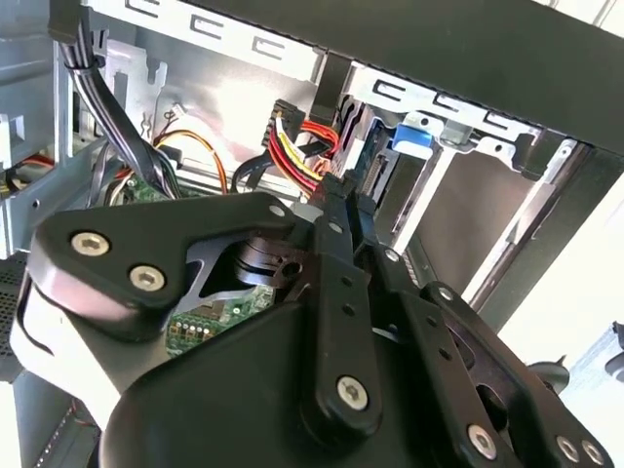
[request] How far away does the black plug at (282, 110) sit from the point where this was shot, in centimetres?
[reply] roughly 19.2 cm
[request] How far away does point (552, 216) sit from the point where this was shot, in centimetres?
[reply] roughly 16.6 cm
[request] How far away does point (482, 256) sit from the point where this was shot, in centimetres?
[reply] roughly 22.8 cm
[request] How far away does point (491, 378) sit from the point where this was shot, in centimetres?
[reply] roughly 9.6 cm
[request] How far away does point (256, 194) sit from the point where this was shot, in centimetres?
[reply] roughly 11.6 cm
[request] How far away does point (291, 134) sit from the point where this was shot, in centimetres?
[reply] roughly 19.5 cm
